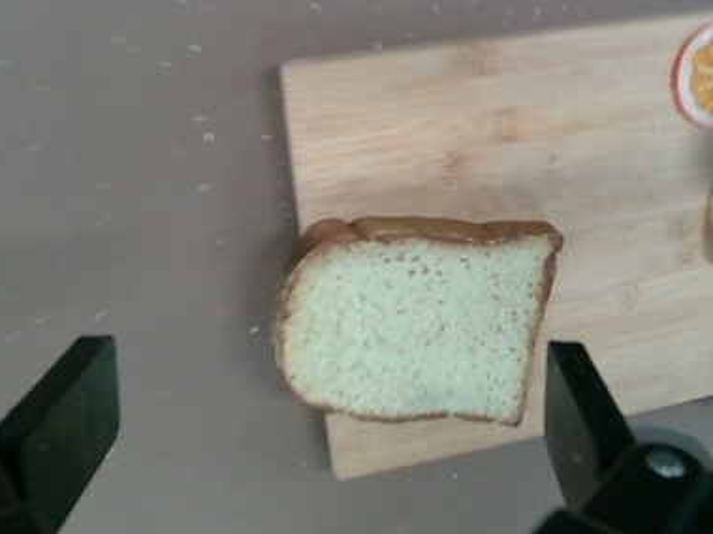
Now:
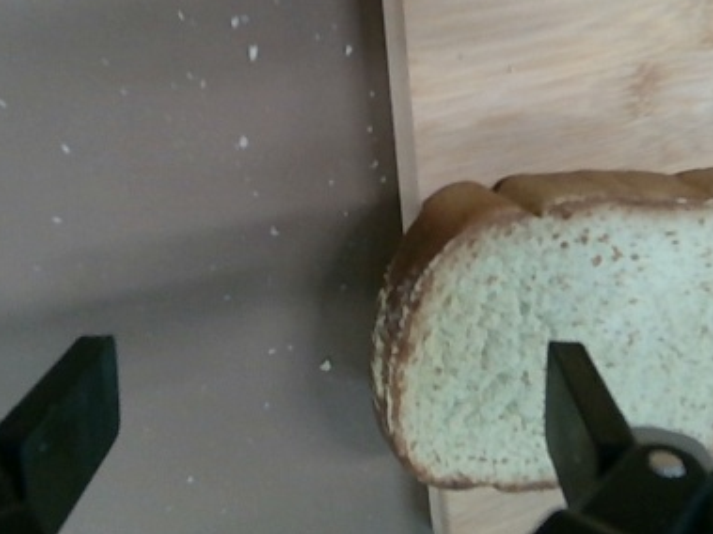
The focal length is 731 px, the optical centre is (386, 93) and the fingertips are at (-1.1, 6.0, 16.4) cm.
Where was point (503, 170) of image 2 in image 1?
[358, 213]
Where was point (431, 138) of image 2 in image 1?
[309, 191]
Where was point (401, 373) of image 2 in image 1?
[283, 329]
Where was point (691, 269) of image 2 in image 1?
[483, 285]
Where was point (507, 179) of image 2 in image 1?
[359, 218]
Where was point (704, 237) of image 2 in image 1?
[490, 265]
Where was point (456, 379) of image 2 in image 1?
[319, 338]
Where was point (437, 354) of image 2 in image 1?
[306, 321]
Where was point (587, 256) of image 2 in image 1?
[404, 269]
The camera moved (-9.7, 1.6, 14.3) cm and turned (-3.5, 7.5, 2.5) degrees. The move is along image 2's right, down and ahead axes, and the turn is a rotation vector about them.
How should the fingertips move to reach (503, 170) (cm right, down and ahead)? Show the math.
Same point in image 1: (358, 213)
Lens distortion: small
With the camera's turn undone = (358, 213) rotated by (3.5, -7.5, -2.5) degrees = (266, 172)
Disparity in x = 266 - 503 = -237 px
Pixels from centre = 266 - 386 = -120 px
Depth = (focal length * move right - pixels from centre * move ahead) / disparity = (731 * (-9.7) - (-120) * 14.3) / (-237) = (-7090.7 - (-1716)) / (-237) = -5374.7 / (-237) = 22.7 cm
Right of the camera = (x - centre x) * depth / focal length = (503 - 386) * 22.7 / 731 = 3.6 cm
Down from the camera = (y - centre y) * depth / focal length = (170 - 93) * 22.7 / 731 = 2.4 cm
Offset = (right, down, depth) - fingertips = (3.6, 2.4, 22.7) - (-1.1, 6.0, 16.4) = (4.7, -3.6, 6.3) cm
If I closed now, would that point be between the fingertips? no
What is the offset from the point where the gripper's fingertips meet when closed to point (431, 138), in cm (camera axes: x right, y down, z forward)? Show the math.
Same point in image 1: (309, 191)
Lens distortion: small
With the camera's turn undone = (309, 191) rotated by (3.5, -7.5, -2.5) degrees = (215, 153)
Disparity in x = 215 - 431 = -216 px
Pixels from centre = 215 - 386 = -171 px
Depth = (focal length * move right - pixels from centre * move ahead) / disparity = (731 * (-9.7) - (-171) * 14.3) / (-216) = (-7090.7 - (-2445.3)) / (-216) = -4645.4 / (-216) = 21.5 cm
Right of the camera = (x - centre x) * depth / focal length = (431 - 386) * 21.5 / 731 = 1.3 cm
Down from the camera = (y - centre y) * depth / focal length = (138 - 93) * 21.5 / 731 = 1.3 cm
Offset = (right, down, depth) - fingertips = (1.3, 1.3, 21.5) - (-1.1, 6.0, 16.4) = (2.4, -4.7, 5.1) cm
If I closed now, would that point be between the fingertips? no
